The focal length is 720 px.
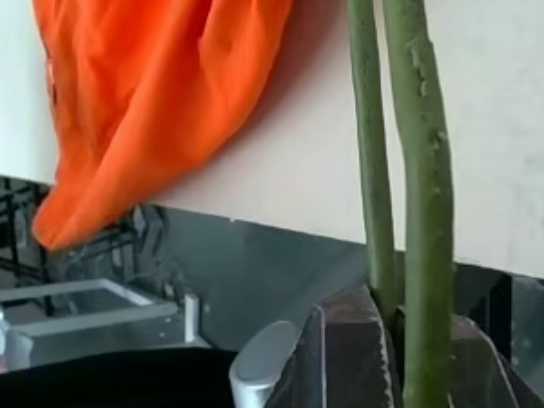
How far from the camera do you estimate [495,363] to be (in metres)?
0.067

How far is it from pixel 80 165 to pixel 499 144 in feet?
0.984

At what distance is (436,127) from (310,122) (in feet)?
0.556

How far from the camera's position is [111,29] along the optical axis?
30.8 centimetres

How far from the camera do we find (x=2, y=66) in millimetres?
643

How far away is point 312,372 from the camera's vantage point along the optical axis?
66mm

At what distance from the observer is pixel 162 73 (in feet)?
0.805

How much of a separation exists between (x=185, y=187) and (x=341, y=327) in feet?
0.813

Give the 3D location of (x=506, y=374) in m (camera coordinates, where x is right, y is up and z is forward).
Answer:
(0.023, -0.016, 0.066)

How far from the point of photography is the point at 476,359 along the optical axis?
2.66 inches

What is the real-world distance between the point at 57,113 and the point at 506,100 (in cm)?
33.6

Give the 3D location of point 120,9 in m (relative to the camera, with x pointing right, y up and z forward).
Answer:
(-0.059, 0.077, 0.299)

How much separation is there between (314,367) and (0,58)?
64.2 centimetres

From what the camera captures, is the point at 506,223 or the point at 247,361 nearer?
the point at 506,223

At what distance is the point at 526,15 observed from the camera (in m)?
0.158

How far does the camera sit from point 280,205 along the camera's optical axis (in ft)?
0.829

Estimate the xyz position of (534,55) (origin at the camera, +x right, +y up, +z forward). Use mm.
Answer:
(58, 33, 157)

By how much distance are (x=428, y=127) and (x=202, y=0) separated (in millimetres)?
176

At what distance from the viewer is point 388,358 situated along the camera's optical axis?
67 millimetres
